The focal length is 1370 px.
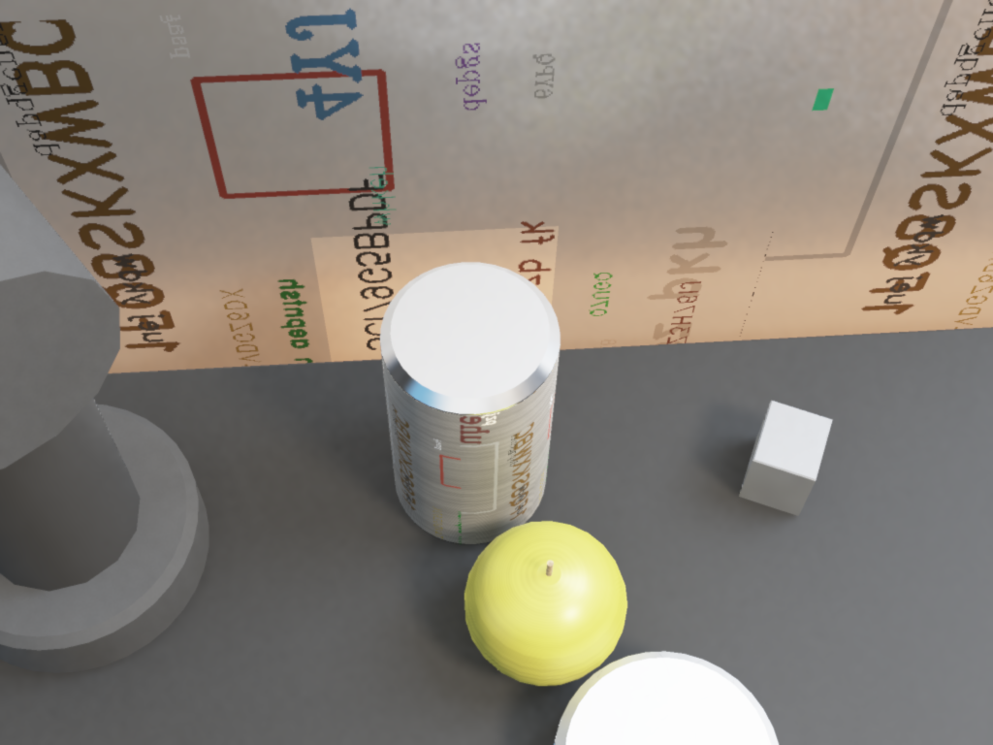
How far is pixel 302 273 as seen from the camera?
64.4 centimetres

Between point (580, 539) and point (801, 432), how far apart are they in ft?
0.374

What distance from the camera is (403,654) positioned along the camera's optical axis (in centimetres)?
56.0

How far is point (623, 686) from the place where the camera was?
51.9 cm

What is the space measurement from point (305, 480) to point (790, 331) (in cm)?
27.6

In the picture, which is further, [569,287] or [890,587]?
[569,287]

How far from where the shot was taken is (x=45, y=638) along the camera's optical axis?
52.6 cm

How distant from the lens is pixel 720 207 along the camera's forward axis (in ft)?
2.045

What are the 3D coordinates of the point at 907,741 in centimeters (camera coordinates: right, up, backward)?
(16.4, -14.7, -54.5)

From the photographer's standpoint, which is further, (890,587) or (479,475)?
(890,587)

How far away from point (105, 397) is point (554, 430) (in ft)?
0.670

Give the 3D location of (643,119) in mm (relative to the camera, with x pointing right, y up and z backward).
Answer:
(61, 105, -568)

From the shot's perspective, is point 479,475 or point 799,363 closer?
point 479,475

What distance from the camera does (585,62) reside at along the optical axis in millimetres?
537

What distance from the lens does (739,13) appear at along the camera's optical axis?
52.0cm

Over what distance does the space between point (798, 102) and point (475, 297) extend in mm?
169

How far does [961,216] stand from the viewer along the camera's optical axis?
64.3 cm

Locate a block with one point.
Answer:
(785, 458)
